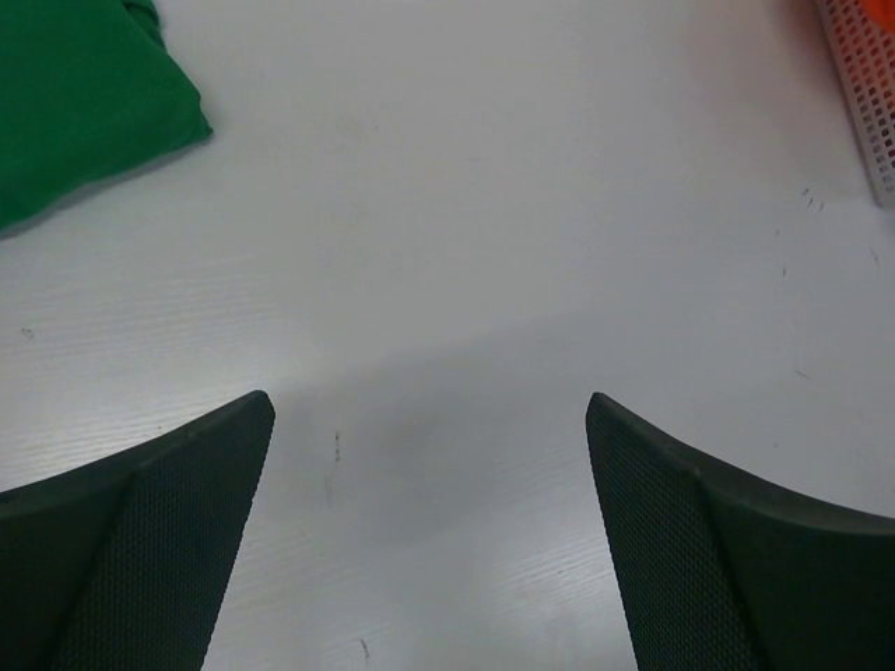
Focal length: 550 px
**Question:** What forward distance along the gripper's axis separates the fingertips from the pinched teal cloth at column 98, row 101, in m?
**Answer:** 0.228

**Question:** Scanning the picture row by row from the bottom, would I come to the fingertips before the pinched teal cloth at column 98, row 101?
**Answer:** yes

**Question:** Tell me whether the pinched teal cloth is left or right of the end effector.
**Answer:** left

